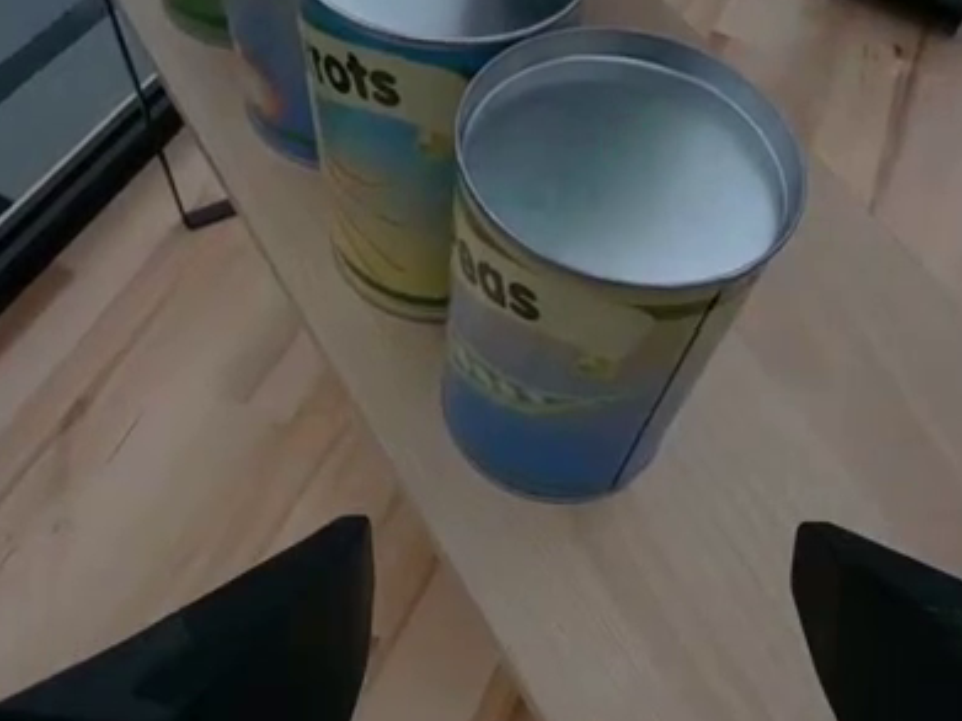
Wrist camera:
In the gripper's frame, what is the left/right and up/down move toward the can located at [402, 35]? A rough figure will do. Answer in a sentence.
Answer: Along its own axes, the gripper should go toward the can located at [402, 35] by 36 mm left and 75 mm up.
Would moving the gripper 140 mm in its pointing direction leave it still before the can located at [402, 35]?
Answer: no
